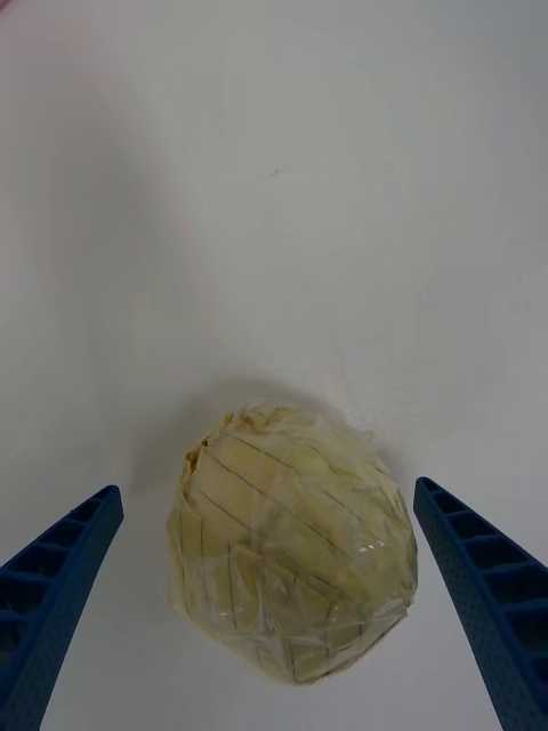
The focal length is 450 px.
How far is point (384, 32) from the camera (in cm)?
16.5
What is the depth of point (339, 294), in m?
0.156
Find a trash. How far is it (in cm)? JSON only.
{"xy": [290, 543], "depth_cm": 9.3}
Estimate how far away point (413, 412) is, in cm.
15.6
